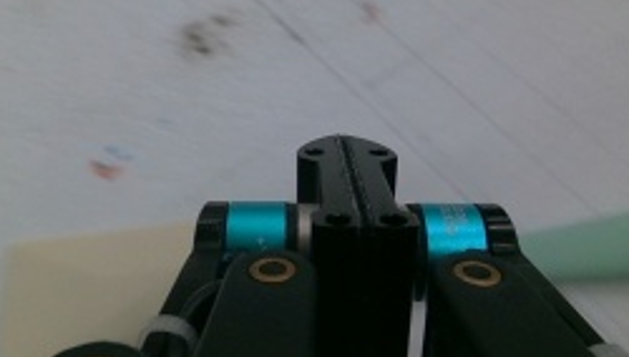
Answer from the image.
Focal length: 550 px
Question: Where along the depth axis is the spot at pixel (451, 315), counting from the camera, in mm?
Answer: about 67 millimeters

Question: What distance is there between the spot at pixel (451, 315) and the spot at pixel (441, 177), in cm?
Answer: about 8.9 centimeters

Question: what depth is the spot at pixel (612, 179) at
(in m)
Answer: about 0.154 meters

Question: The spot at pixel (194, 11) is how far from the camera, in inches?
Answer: about 7.0 inches

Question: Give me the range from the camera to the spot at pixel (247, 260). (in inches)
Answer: about 2.9 inches

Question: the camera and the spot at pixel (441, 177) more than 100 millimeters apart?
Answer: yes

